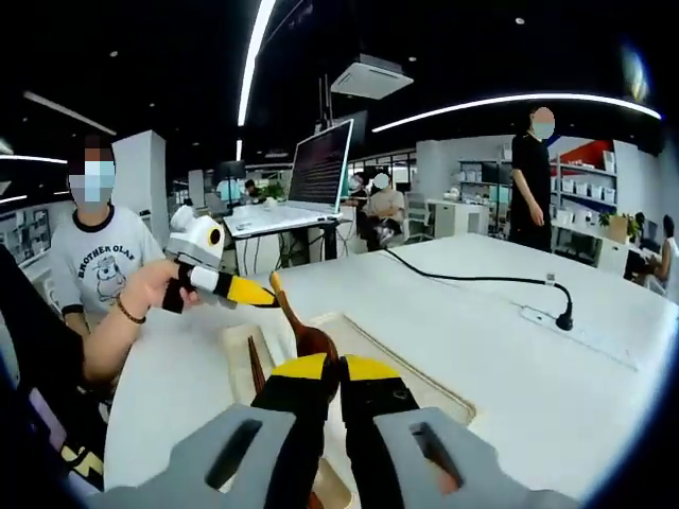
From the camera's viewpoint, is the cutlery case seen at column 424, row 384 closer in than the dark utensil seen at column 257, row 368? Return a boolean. True
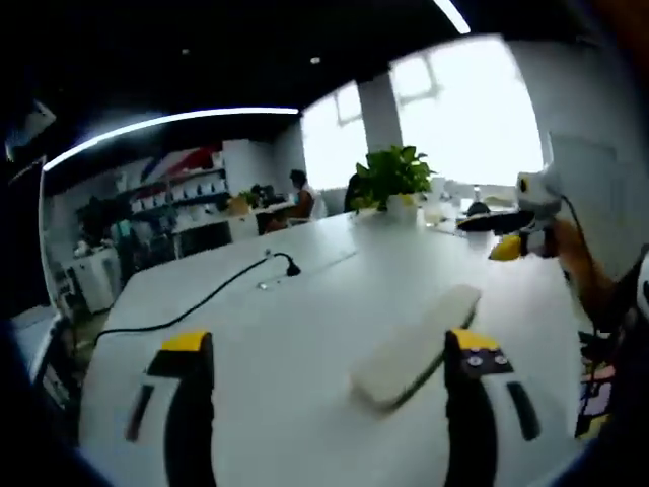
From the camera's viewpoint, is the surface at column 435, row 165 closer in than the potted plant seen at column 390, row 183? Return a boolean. False
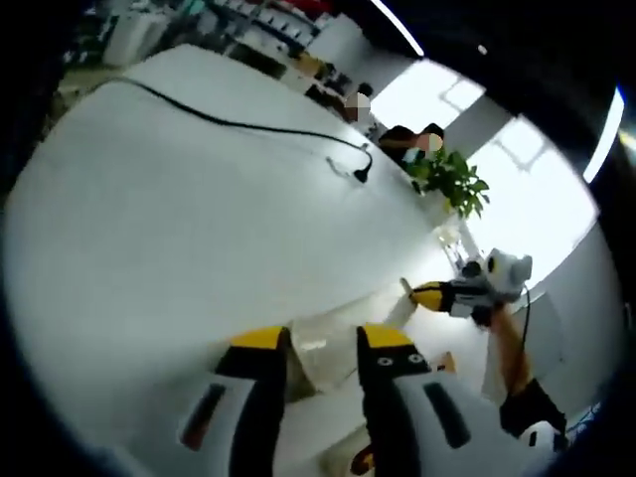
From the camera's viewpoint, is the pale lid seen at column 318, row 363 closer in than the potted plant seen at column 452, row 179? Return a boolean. True
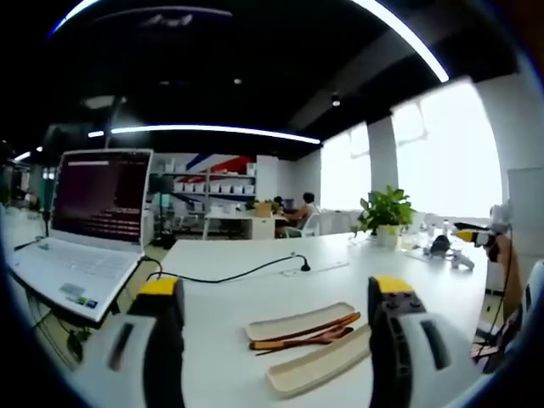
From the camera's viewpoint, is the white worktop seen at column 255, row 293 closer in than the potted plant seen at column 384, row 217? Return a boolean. True
